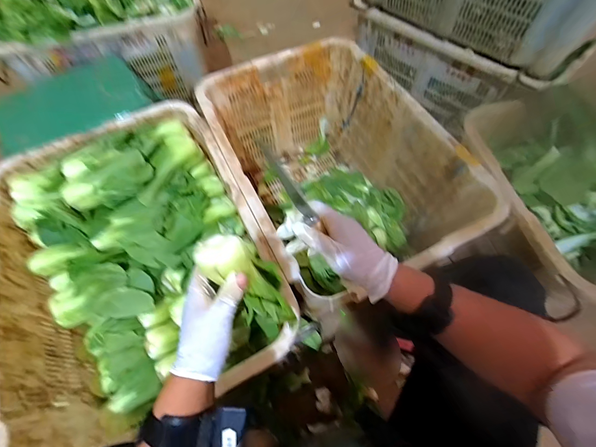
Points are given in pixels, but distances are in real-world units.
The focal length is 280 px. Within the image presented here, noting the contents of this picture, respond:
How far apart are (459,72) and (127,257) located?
1002mm

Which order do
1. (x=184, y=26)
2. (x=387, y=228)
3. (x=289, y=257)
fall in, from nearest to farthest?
(x=289, y=257)
(x=387, y=228)
(x=184, y=26)

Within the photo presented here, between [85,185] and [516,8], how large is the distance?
104.7 centimetres

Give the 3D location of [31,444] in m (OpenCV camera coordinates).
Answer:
(-0.402, 0.335, 0.428)

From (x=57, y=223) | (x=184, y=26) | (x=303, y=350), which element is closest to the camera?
(x=57, y=223)

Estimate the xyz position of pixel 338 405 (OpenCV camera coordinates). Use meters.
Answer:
(0.100, 0.447, 0.693)

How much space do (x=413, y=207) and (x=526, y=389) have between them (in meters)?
0.58

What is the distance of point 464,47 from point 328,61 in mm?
363

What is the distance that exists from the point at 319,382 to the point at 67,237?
68.7 cm

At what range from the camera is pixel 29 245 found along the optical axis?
62.3cm

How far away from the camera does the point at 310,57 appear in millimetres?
800

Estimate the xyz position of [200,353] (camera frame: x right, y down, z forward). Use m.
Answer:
(-0.097, 0.129, 0.281)

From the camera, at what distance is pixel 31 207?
59.4cm

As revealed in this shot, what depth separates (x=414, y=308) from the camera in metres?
0.31

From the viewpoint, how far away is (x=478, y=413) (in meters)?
0.35

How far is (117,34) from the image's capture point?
892 mm

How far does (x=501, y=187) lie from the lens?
0.55 meters

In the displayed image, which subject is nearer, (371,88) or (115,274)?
(115,274)

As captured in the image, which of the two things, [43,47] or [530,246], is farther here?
[43,47]

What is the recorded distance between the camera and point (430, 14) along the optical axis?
2.549 ft

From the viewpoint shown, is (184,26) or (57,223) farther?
(184,26)

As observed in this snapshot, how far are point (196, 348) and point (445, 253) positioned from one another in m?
0.42

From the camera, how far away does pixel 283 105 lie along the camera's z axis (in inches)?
35.62
